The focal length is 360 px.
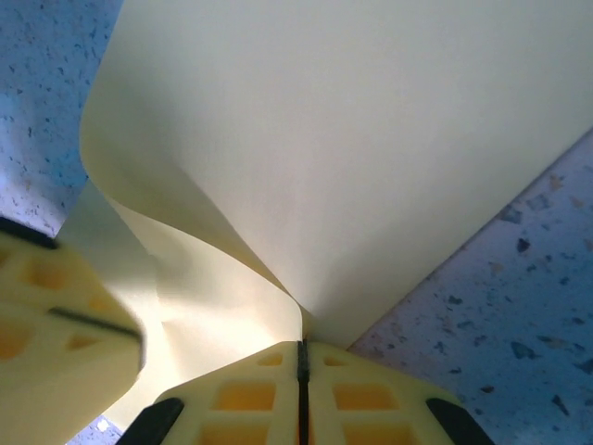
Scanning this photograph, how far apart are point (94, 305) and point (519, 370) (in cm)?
9.6

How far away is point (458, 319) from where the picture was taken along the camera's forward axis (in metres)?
0.073

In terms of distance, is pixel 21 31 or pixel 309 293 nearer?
pixel 309 293

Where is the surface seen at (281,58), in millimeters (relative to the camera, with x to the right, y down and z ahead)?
(-3, -35, 75)

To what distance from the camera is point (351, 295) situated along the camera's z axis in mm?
84

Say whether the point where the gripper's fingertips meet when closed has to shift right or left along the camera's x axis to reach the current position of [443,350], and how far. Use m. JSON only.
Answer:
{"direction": "right", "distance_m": 0.029}

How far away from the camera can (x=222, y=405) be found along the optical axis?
7.0 centimetres

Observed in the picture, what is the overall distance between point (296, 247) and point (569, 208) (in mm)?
54

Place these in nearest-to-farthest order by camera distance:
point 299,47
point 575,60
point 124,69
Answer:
point 575,60, point 299,47, point 124,69

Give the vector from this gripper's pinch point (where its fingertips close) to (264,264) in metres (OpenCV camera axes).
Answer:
(-0.010, -0.025, 0.001)

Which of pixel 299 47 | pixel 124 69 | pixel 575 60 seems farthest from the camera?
pixel 124 69

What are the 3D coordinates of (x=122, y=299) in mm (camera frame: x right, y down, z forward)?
(-64, 27, 132)

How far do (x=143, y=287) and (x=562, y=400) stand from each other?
11.7cm

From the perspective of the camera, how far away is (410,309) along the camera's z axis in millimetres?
77

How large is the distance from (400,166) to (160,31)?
0.068 m

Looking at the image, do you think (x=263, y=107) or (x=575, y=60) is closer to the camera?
(x=575, y=60)

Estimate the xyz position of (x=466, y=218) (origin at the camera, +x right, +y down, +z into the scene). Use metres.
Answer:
(0.031, -0.001, 0.066)

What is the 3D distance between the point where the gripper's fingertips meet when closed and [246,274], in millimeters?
27

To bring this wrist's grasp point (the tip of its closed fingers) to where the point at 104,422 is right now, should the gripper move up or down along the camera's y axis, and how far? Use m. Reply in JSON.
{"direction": "down", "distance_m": 0.062}

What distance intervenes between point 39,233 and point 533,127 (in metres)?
0.118

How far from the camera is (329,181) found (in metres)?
0.078

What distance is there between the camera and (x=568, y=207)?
0.058 m

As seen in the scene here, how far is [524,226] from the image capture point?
0.203ft

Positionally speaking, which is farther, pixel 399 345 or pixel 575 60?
pixel 399 345

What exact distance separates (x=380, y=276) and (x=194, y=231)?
0.054m

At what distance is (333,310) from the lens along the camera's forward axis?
0.287ft

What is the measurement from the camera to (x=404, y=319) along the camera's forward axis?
79 mm
